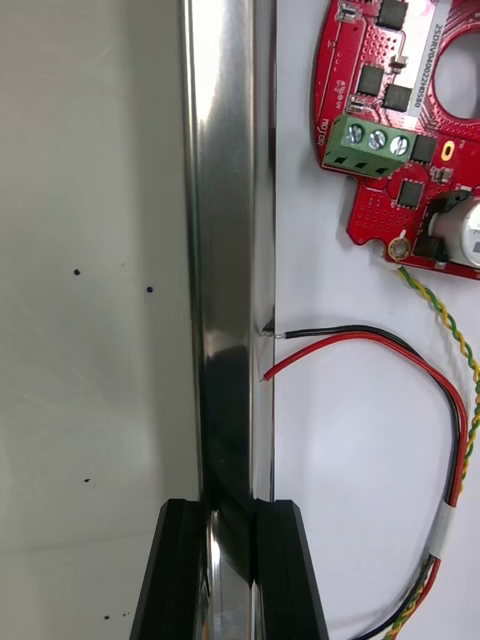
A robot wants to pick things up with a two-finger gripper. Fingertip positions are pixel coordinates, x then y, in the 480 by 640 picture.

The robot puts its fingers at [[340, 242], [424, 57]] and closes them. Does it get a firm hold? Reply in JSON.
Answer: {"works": true}

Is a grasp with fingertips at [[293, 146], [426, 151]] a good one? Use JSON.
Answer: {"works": true}

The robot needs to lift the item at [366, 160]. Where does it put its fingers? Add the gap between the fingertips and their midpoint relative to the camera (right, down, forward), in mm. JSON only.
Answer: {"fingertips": [[344, 211], [383, 78]], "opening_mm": 33, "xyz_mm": [34, -44, 101]}

